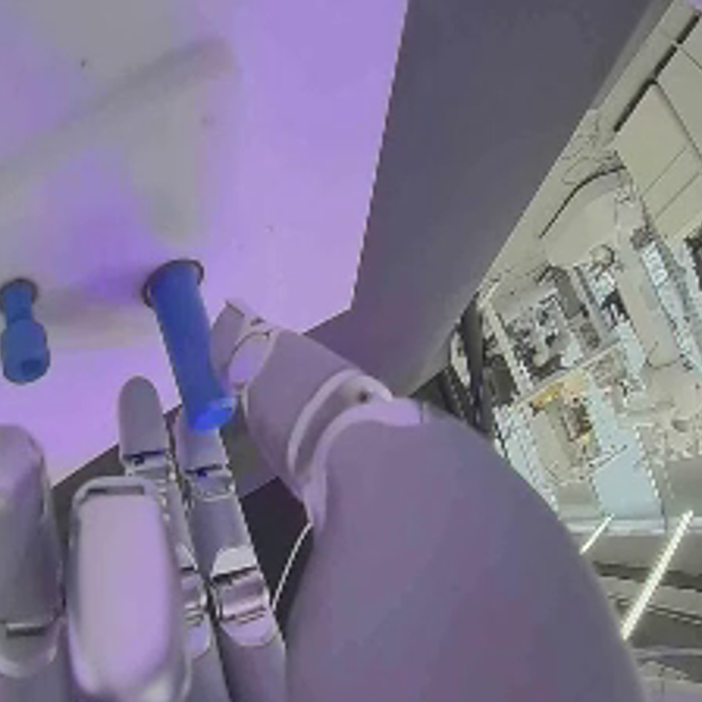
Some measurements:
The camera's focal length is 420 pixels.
What depth would a depth sensor at the camera report for the spot at column 177, row 76? The estimated depth of the spot at column 177, row 76 from the camera is 8.9 centimetres.
Is it the spot at column 211, row 249 or the spot at column 380, row 293 that's closer to the camera? Checking the spot at column 211, row 249 against the spot at column 380, row 293, the one with less depth is the spot at column 211, row 249.
What distance is the spot at column 550, row 151 from the camera at? The spot at column 550, row 151 lies at roughly 23.1 centimetres from the camera.
What's the z-distance of the spot at column 669, row 189 from the camera? The distance from the camera to the spot at column 669, row 189 is 180.9 centimetres.
What's the spatial distance between the spot at column 550, row 151 and the spot at column 202, row 64? The actual distance between the spot at column 550, row 151 and the spot at column 202, row 64 is close to 20.7 centimetres.
Report the depth value at the spot at column 111, row 89. The estimated depth of the spot at column 111, row 89 from the camera is 8.0 centimetres.
